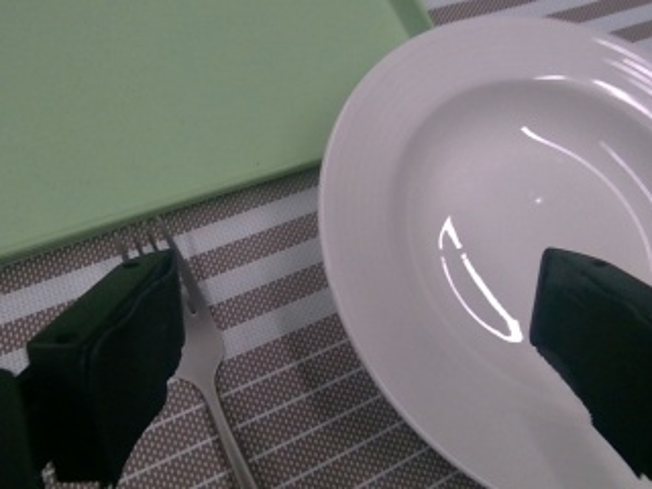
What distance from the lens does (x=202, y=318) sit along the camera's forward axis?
0.586 ft

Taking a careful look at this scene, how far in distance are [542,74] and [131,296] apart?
0.705 ft

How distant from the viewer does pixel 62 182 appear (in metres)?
0.187

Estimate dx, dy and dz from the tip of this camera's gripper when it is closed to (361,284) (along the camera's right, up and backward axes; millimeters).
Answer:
(6, -8, -52)

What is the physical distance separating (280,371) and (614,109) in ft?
0.657

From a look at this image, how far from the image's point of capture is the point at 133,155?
0.196m

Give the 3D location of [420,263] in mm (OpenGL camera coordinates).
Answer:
(41, -8, -192)

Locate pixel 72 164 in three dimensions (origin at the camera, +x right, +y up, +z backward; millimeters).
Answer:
(-111, 35, -190)

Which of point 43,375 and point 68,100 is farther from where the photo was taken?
point 68,100

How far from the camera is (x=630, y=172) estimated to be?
0.216 metres

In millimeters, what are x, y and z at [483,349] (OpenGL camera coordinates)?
(66, -44, -187)

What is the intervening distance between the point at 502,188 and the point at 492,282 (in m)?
0.048

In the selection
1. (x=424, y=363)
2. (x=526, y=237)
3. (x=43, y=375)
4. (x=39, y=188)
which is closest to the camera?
(x=43, y=375)

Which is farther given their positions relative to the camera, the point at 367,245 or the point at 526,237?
the point at 526,237

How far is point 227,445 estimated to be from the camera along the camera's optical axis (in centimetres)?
16.4

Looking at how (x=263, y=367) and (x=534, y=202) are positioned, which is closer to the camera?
(x=263, y=367)

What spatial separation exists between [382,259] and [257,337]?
2.36 inches

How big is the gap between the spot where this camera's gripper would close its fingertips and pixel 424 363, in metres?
0.068

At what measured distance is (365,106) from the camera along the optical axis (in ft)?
0.611

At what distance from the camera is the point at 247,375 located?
17.6 centimetres

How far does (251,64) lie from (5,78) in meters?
0.112

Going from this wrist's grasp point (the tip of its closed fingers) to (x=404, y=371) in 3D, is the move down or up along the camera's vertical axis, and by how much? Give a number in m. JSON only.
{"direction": "down", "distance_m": 0.038}

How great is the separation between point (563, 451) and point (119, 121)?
0.743ft

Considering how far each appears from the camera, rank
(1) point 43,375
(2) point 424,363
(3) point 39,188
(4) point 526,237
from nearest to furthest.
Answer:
(1) point 43,375 < (2) point 424,363 < (3) point 39,188 < (4) point 526,237

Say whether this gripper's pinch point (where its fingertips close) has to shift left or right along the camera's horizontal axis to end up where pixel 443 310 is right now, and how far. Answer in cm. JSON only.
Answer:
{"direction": "right", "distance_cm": 4.2}

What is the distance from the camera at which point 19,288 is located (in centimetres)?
17.2

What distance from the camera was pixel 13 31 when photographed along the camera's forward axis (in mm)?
206
